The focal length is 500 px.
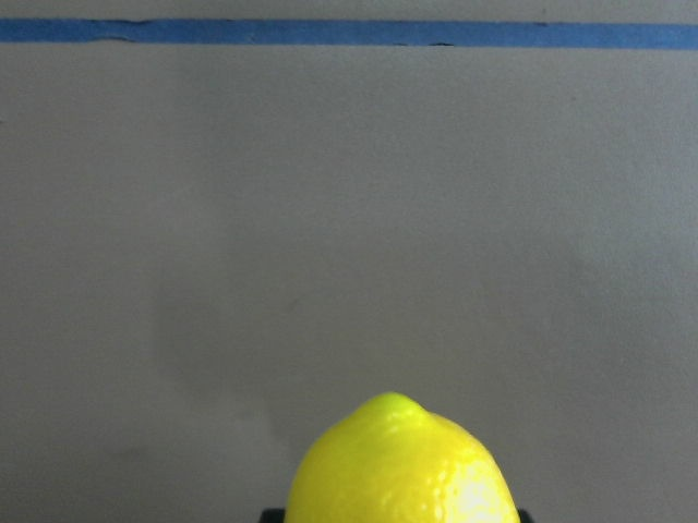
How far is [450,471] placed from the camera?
12.5cm

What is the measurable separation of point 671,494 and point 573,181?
0.431 ft

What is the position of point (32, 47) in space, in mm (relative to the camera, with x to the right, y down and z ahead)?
(-130, -87, 205)

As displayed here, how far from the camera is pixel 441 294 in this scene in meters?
0.202

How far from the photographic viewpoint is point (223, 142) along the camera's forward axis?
0.669 ft

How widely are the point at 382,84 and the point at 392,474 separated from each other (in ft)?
0.480

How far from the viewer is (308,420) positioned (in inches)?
7.99

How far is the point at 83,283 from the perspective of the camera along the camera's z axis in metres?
0.205

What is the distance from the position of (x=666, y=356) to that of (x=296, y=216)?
159 millimetres

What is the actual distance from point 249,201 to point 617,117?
0.152 meters

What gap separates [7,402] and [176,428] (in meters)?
0.071

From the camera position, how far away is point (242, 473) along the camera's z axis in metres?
0.203

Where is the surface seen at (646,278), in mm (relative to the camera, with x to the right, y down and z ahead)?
(118, 7, 201)

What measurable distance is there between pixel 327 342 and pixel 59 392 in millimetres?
111

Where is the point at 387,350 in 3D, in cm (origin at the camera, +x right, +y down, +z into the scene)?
(1.5, 3.6, 20.3)

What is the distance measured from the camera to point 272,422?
8.00 inches

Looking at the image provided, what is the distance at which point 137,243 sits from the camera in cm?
20.5

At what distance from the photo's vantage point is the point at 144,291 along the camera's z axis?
0.205 meters
